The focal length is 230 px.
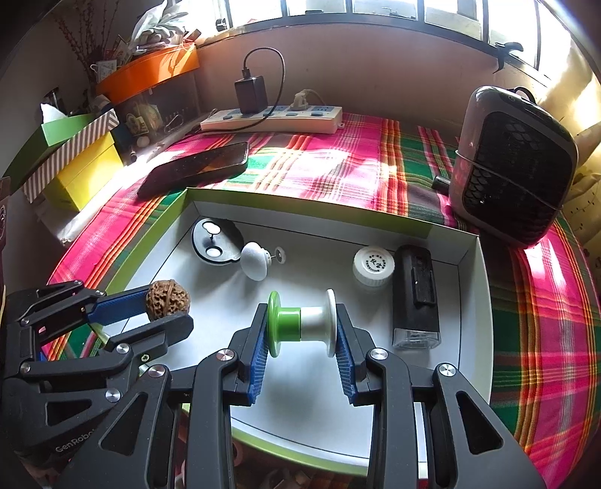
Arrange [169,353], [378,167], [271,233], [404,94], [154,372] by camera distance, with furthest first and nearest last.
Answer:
[404,94], [378,167], [271,233], [169,353], [154,372]

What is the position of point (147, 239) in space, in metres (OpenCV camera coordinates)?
(-0.120, -0.010, 0.155)

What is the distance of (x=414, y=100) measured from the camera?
34.0 cm

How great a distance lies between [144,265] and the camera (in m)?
0.15

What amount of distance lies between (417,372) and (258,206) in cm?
15.3

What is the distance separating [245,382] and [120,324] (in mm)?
137

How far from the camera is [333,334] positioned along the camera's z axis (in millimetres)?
94

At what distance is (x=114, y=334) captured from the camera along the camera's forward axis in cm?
12.3

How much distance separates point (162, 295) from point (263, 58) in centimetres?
51.8

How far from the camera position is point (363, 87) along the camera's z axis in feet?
1.19

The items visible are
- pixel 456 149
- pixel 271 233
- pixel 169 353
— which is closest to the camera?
pixel 169 353

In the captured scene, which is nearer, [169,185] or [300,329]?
[300,329]

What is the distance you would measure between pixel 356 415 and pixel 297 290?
0.289 ft

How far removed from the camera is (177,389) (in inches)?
2.43

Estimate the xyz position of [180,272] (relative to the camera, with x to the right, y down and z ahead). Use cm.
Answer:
(-9.6, 1.6, 17.0)

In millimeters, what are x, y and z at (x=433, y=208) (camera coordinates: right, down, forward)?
(130, -42, 193)

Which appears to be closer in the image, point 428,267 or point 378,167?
point 428,267

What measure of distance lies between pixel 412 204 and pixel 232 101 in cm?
51.4

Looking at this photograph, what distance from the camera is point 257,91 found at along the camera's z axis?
1.026ft

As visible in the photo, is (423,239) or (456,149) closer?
(423,239)

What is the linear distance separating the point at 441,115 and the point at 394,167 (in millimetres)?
259

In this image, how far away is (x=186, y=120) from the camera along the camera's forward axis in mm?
463

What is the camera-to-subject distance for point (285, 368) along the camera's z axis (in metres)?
0.12
